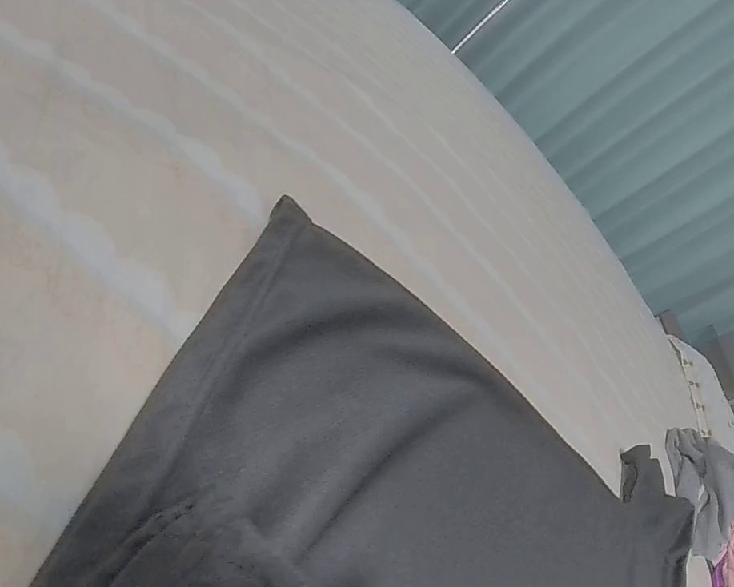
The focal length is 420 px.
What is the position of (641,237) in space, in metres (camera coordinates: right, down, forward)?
(1.063, -0.265, 1.505)

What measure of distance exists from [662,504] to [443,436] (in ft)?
1.317

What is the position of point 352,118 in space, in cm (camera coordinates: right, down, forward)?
(-1.0, -14.6, 34.7)

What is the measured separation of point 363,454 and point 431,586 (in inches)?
2.55

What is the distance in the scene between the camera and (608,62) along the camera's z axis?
4.007 feet

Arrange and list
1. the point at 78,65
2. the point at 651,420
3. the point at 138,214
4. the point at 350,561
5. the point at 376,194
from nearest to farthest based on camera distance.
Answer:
the point at 350,561 < the point at 138,214 < the point at 78,65 < the point at 376,194 < the point at 651,420

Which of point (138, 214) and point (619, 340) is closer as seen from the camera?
point (138, 214)

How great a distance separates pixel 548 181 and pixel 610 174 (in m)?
0.685

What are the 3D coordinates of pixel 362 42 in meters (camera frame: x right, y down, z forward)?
(-0.002, -0.330, 0.527)

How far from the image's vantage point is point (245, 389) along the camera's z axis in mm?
141

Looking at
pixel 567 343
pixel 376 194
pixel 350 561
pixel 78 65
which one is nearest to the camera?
pixel 350 561

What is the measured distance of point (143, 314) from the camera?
0.136 metres

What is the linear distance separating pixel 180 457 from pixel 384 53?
1.971 ft

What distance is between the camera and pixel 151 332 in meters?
0.134

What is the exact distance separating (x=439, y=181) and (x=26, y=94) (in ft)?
1.067

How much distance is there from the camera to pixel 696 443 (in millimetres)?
612

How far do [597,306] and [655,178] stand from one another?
110.1 centimetres

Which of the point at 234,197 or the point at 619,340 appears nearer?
the point at 234,197

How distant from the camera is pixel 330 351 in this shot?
0.179m

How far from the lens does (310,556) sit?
0.120 meters

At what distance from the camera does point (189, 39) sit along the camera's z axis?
0.261m

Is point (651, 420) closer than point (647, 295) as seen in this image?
Yes

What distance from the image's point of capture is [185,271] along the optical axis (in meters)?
0.158
